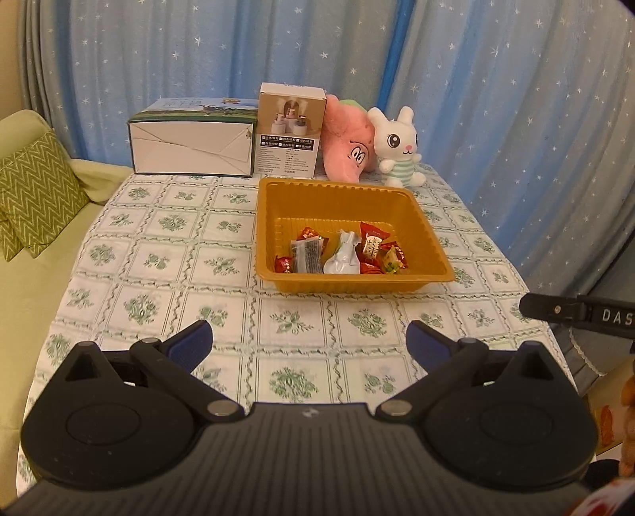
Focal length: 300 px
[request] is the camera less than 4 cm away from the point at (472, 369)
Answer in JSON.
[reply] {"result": false}
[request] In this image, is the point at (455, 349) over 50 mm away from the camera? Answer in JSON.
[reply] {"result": true}
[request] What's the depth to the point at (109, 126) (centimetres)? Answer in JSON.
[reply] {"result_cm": 92.6}
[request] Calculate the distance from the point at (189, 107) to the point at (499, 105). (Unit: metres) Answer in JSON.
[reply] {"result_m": 0.867}
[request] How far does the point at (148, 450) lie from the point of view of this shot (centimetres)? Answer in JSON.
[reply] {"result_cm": 4.2}
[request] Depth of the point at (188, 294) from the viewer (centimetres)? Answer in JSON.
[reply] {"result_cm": 37.3}
